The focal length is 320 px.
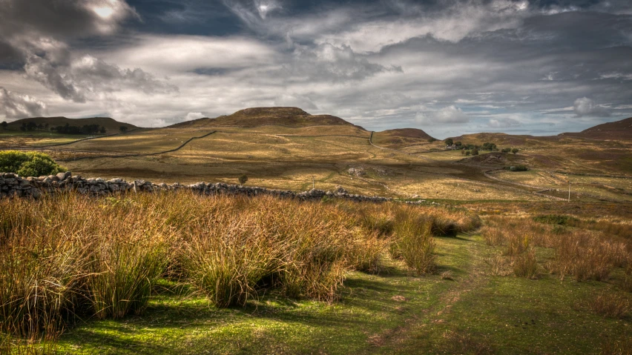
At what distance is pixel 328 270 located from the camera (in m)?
6.63

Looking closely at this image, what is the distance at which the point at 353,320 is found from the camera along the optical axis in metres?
5.06

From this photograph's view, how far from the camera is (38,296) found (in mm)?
3715

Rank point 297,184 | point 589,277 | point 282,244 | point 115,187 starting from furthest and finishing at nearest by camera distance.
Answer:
1. point 297,184
2. point 115,187
3. point 589,277
4. point 282,244

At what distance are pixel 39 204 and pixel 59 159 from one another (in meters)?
66.1

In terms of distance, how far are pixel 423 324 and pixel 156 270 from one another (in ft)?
13.9

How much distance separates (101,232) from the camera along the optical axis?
4.99 metres

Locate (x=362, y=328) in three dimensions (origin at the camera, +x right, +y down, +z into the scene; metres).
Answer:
(0.69, 2.25, 4.82)

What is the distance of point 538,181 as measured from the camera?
77.4m

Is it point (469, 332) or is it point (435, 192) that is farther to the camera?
point (435, 192)

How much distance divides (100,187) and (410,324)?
14788 millimetres

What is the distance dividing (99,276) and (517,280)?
8.55m

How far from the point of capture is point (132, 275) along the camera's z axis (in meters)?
4.34

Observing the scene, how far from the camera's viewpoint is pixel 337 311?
17.4ft

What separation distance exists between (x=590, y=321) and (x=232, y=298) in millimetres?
6002

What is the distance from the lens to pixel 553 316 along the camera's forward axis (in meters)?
5.63

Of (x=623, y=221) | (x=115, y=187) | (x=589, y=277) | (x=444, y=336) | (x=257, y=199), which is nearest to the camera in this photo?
(x=444, y=336)

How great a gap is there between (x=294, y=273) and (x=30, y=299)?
3.58 m

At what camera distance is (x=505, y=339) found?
15.3 feet

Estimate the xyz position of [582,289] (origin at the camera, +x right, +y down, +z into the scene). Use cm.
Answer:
(606, 254, 734)

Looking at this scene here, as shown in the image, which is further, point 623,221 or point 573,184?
point 573,184

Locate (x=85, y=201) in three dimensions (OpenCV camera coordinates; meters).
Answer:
(-5.25, 0.54, 7.37)

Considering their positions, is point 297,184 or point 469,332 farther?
point 297,184
